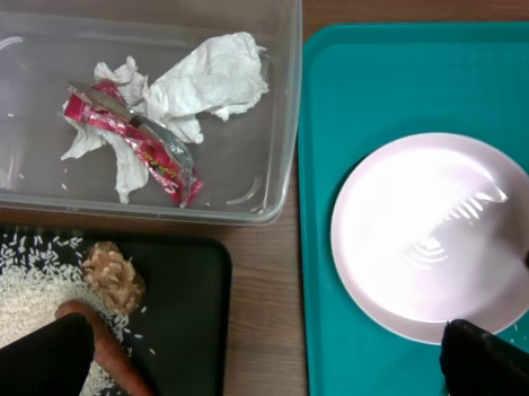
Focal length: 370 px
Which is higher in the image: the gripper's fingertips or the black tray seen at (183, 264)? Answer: The black tray seen at (183, 264) is higher in the image.
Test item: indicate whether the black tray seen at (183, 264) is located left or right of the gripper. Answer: Left.
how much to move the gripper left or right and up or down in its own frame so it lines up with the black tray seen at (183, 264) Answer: Move the gripper 0.080m to the left and 0.130m down.
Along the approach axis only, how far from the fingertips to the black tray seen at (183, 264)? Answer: Around 0.213m to go.
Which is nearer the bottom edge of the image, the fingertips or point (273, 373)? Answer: Point (273, 373) is closer to the bottom edge than the fingertips.
